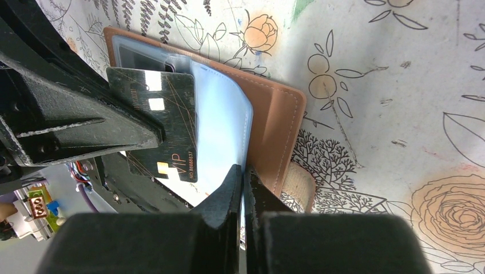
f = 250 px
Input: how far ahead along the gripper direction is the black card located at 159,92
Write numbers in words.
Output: four centimetres
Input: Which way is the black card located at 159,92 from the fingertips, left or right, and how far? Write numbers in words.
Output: five centimetres to the left
